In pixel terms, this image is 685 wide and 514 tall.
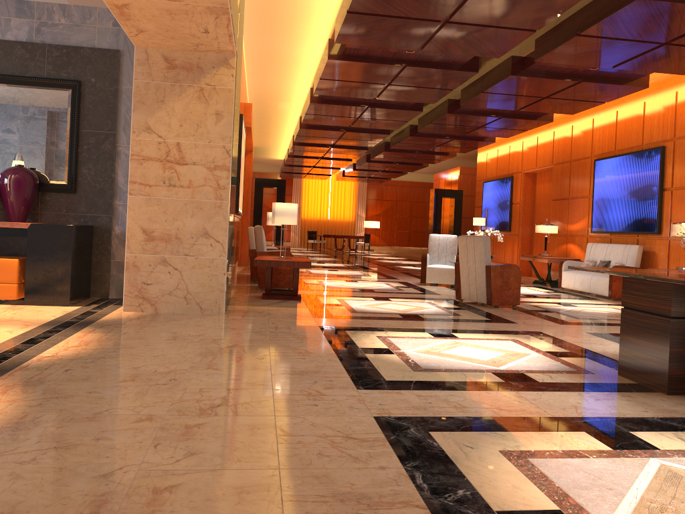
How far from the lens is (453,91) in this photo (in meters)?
13.2

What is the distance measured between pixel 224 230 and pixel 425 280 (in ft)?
18.4

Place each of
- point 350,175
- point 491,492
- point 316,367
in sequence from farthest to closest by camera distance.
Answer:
1. point 350,175
2. point 316,367
3. point 491,492

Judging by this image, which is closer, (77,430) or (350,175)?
(77,430)

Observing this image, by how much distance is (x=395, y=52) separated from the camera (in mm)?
7990

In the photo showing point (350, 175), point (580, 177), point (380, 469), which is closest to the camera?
point (380, 469)

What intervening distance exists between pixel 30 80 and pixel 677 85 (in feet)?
31.0

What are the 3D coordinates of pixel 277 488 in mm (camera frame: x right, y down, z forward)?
(-235, 922, 2138)

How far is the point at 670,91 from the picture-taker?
9714 millimetres

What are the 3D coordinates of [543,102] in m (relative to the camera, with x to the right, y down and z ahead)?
(3.40, -2.22, 10.04)

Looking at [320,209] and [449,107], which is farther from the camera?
[320,209]

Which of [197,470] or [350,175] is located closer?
[197,470]

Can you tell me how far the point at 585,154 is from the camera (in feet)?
39.8

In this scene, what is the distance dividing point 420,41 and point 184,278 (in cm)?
394

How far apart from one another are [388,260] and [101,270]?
45.7 ft

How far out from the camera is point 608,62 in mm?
7673

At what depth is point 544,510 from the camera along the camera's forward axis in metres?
2.06

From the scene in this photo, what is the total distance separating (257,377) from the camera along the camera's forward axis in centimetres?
372

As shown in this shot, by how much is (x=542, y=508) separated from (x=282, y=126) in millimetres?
17645

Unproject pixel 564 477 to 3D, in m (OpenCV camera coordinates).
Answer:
(0.89, 0.97, 2.36)

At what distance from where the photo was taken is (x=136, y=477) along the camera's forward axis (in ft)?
7.15

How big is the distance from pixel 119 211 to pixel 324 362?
405 centimetres

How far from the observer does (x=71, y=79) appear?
6981 millimetres
